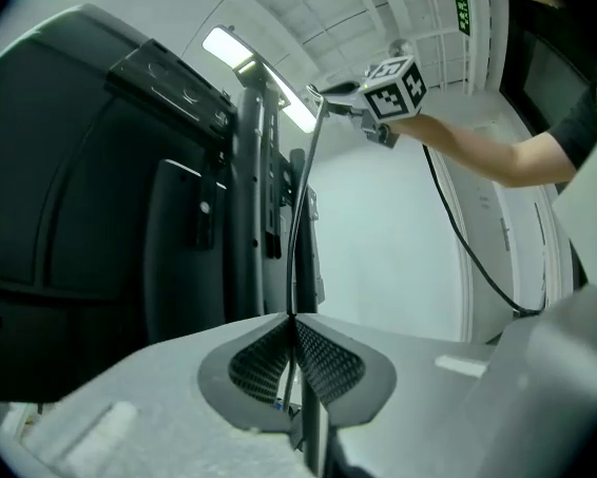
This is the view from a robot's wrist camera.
Which has more distance from the camera: pixel <365, 271> or pixel <225, 127>? Answer in a sentence.
=> In this photo, of pixel <225, 127> and pixel <365, 271>, the more distant one is pixel <365, 271>.
Give me the range from the camera to pixel <283, 215>. Answer in a sentence.
=> The estimated depth of pixel <283, 215> from the camera is 396 millimetres.
From where the camera stands, is pixel <184, 142> or pixel <349, 333> closer? Answer in a sentence.
=> Of pixel <184, 142> and pixel <349, 333>, the lower depth value goes to pixel <349, 333>.
How far is pixel <384, 239> from me, looking through this camera? Answer in a sentence.
=> From where the picture was taken, pixel <384, 239> is about 1262 millimetres away.
What's the range from the camera to pixel <307, 288>? Answer in a sentence.
=> The range from the camera to pixel <307, 288> is 352 millimetres.
